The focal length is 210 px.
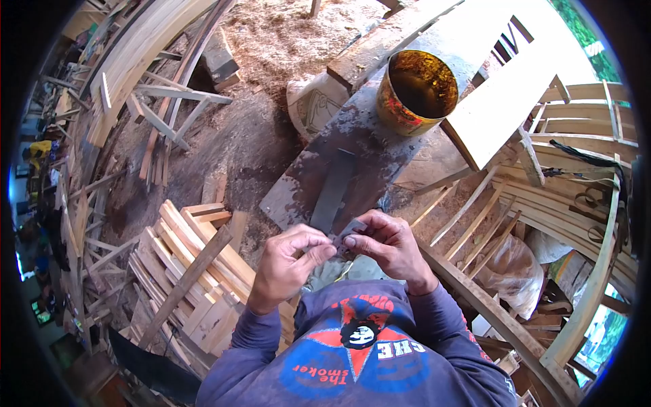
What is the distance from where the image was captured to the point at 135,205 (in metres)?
1.322

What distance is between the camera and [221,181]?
4.362ft

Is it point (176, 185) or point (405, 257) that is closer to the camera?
point (405, 257)

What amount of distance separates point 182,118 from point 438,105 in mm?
1818

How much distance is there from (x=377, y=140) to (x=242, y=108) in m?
1.246

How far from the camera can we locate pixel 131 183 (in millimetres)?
1313

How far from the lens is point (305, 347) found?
274mm

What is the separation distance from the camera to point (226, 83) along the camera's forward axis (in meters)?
1.187

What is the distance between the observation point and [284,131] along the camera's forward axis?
1287mm

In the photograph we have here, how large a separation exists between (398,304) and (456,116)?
550 millimetres

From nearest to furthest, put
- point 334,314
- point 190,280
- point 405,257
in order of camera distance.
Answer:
point 405,257
point 334,314
point 190,280

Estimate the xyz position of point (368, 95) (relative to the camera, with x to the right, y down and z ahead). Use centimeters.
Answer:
(10.6, -29.2, 47.9)

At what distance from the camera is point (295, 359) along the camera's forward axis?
9.76 inches

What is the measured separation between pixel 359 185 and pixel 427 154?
3.531ft

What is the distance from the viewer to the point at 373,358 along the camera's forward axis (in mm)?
239

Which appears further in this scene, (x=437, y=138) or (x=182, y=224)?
(x=437, y=138)

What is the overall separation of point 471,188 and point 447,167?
0.266 m

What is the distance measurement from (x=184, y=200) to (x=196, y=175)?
24.8 cm

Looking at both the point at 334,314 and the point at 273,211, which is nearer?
the point at 334,314

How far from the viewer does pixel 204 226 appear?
38.47 inches

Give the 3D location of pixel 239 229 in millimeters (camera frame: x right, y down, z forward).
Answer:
(-609, 150, 1357)

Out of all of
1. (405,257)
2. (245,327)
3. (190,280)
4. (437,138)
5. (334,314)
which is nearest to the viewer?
(405,257)

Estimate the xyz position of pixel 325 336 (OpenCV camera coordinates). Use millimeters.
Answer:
(-3, 221, 310)
